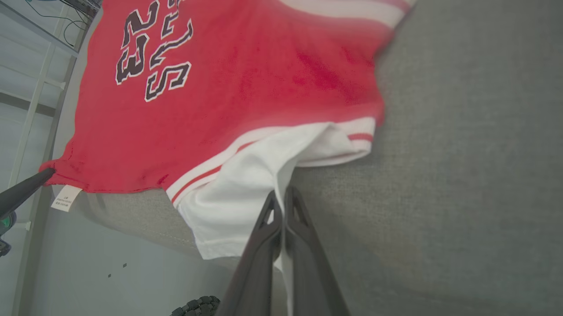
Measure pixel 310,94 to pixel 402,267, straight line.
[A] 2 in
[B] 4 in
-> [B] 4 in
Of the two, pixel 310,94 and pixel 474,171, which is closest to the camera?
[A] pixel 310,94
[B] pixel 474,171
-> [B] pixel 474,171
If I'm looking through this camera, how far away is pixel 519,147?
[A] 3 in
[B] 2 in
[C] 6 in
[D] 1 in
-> [A] 3 in
